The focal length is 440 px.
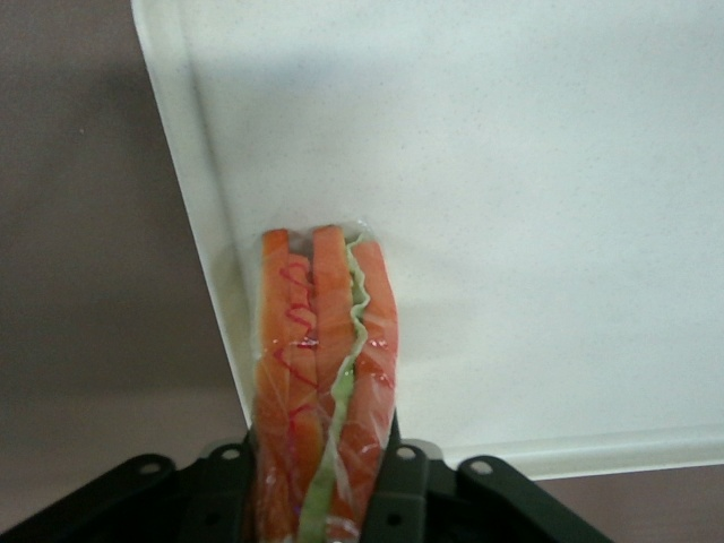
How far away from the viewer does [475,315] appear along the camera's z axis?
203 millimetres

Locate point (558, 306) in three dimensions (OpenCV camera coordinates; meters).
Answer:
(0.090, 0.013, 0.203)

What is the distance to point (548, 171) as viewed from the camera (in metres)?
0.173

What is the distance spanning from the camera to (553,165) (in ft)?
0.564

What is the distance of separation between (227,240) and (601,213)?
0.509 ft

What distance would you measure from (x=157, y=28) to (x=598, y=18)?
147 mm

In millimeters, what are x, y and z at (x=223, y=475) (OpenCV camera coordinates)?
(-35, 49, 108)

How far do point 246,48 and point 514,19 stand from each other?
0.091 metres

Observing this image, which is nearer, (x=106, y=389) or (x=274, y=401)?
(x=274, y=401)

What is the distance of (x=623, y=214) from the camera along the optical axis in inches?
7.22

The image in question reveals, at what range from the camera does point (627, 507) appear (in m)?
0.282

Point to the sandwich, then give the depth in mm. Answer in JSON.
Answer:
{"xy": [322, 385], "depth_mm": 125}

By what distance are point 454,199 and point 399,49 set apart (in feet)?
0.194

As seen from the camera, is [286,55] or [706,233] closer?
[286,55]

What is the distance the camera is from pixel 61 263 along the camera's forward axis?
7.21 inches

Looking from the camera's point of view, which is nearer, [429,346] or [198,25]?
[198,25]

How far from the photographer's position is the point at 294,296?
146 mm

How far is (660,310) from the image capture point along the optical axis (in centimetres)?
20.8
